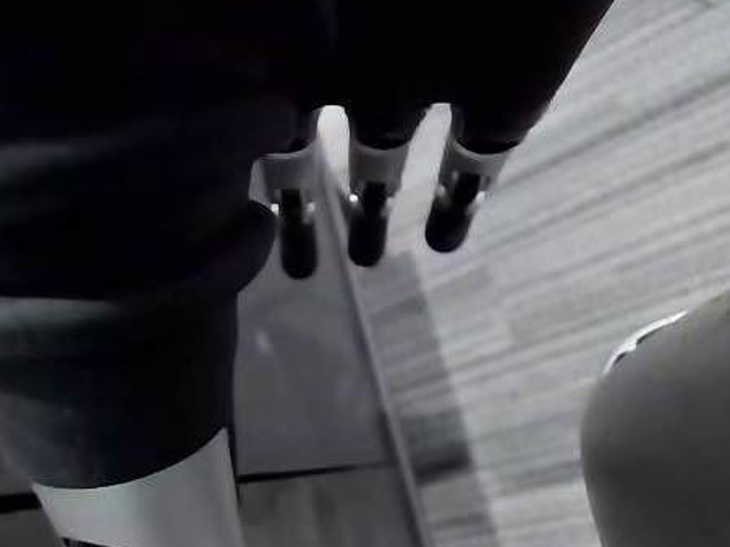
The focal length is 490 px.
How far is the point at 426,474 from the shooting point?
0.601m

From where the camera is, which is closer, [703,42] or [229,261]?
[229,261]

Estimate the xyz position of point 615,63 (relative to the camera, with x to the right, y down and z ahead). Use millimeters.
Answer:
(299, -247, 632)

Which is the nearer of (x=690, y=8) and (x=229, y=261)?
(x=229, y=261)

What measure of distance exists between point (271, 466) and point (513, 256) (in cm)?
45.2

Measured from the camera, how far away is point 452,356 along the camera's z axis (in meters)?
0.628

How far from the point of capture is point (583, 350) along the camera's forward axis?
1.829 feet

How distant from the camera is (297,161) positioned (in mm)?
120

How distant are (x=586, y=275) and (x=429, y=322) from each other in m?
0.196

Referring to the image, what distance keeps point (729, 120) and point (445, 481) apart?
509 millimetres

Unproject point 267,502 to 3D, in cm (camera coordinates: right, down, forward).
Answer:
(-5.3, 12.4, 25.0)

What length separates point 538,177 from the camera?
0.640 meters

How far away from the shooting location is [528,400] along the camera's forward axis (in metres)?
0.568

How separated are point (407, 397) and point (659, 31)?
20.75 inches

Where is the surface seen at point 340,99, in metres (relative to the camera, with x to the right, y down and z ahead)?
(-0.004, -0.028, 0.084)

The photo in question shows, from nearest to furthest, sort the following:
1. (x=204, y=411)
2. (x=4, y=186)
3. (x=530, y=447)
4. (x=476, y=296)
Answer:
(x=4, y=186), (x=204, y=411), (x=530, y=447), (x=476, y=296)

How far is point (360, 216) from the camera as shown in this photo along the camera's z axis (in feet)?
0.497

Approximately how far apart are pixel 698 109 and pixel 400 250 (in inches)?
14.61

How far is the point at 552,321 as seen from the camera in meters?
0.582

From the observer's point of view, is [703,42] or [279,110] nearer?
[279,110]

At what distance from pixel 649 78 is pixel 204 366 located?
68.9cm

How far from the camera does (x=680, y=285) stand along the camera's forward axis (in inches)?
21.01

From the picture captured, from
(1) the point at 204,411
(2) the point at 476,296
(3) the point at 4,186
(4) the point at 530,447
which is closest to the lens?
(3) the point at 4,186
